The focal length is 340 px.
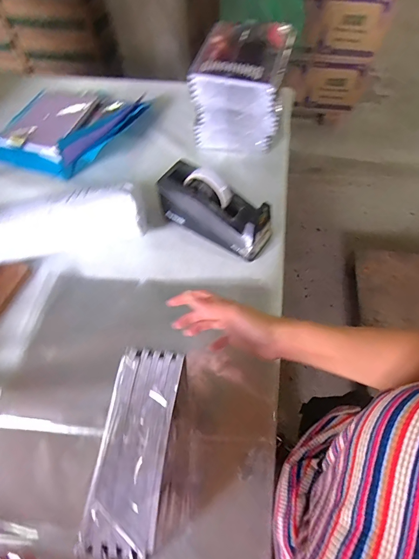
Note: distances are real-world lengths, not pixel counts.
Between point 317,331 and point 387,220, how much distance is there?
1.498 metres

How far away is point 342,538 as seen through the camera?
0.721 ft

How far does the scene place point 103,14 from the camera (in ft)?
4.481

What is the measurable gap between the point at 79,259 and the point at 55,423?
265 mm

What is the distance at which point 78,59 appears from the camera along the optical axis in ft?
5.050

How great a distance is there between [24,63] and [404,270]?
6.297ft

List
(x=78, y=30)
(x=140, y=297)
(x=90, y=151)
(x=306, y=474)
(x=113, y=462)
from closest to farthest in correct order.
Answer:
1. (x=113, y=462)
2. (x=306, y=474)
3. (x=140, y=297)
4. (x=90, y=151)
5. (x=78, y=30)

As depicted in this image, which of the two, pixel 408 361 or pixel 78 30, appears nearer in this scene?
pixel 408 361

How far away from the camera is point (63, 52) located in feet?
5.011

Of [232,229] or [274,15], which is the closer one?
[232,229]

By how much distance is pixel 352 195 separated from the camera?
1687 mm

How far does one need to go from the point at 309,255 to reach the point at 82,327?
47.73 inches

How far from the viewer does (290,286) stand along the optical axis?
1481 mm

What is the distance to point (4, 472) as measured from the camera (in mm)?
457

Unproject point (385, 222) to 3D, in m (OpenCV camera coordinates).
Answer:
(0.840, -0.272, 1.627)

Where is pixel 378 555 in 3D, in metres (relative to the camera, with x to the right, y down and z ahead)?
(0.098, 0.160, 0.197)

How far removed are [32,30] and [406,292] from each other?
1915mm

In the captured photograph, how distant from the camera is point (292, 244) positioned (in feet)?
5.093

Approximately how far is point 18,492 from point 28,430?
0.075 metres

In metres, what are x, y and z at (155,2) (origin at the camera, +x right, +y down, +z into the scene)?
(-0.191, -0.971, 1.197)

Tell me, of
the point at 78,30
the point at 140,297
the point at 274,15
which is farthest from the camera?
the point at 78,30

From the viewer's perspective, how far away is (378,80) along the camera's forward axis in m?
2.130

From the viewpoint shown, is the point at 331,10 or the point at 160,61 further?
the point at 331,10
